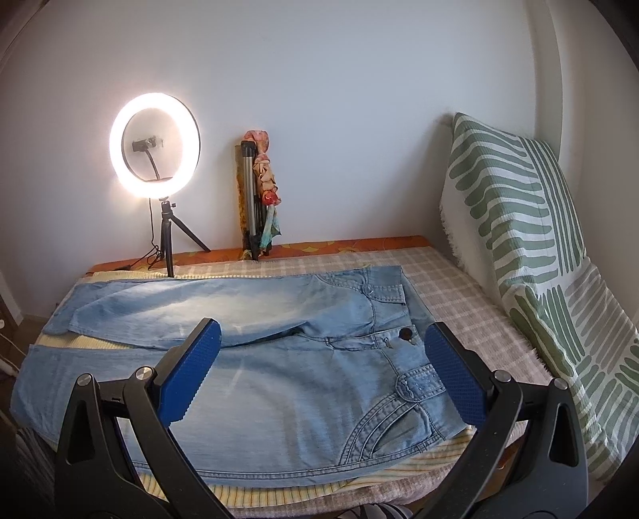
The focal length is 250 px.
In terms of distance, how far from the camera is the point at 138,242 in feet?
2.043

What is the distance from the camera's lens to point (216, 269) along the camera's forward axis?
1.910ft

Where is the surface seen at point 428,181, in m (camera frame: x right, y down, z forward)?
(0.337, -0.221, 0.689)

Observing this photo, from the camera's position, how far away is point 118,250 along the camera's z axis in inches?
24.32

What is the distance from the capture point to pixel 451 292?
50.5 cm

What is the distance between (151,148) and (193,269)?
1.138ft

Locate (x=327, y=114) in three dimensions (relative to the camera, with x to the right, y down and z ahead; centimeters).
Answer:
(1.8, -35.0, 55.1)

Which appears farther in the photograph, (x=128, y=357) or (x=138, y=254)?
(x=138, y=254)

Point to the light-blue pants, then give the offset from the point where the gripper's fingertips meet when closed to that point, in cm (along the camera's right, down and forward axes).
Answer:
[256, 379], offset (-9.7, 15.3, 19.1)

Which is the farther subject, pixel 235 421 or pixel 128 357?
pixel 128 357

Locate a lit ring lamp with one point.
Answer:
(155,146)

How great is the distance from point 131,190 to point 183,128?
22.0 cm

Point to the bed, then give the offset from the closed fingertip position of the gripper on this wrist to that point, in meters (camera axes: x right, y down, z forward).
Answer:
[459, 304], offset (0.307, 0.077, 0.343)

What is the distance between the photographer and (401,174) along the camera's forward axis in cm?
66.5

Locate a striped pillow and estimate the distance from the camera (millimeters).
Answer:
(519, 240), 447 millimeters

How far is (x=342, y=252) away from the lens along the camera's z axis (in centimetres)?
67.7

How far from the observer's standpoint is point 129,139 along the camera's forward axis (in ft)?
1.405

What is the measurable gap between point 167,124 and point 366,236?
2.181 feet

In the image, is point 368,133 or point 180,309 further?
point 368,133

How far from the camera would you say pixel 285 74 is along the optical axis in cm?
47.9

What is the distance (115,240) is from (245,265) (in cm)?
49.5
